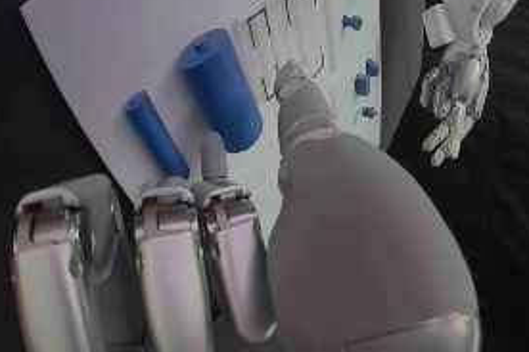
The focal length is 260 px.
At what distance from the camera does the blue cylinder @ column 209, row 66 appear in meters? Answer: 0.13 m.
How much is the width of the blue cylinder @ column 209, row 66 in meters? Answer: 0.03 m.
